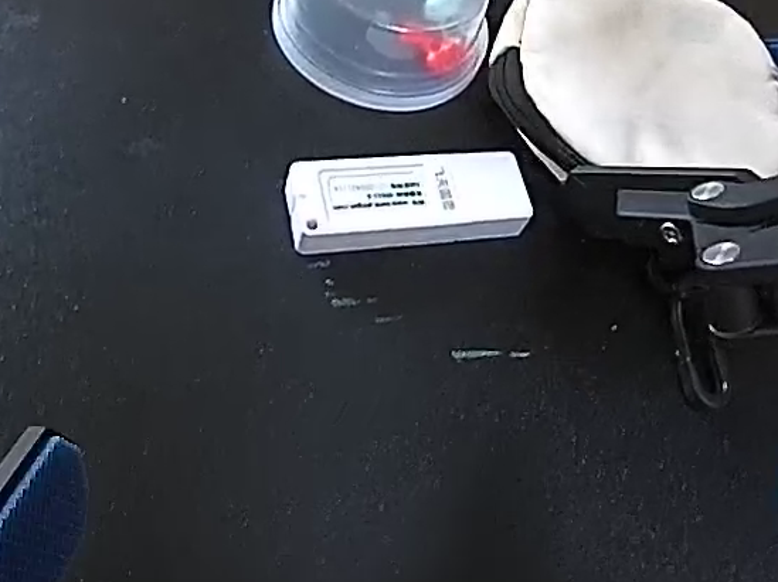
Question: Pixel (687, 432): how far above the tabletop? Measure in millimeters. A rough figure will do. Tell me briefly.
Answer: It's 0 millimetres up.

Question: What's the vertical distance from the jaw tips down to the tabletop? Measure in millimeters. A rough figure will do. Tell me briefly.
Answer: The tips are 48 millimetres up.

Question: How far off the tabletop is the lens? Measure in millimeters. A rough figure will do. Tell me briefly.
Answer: It's 172 millimetres up.

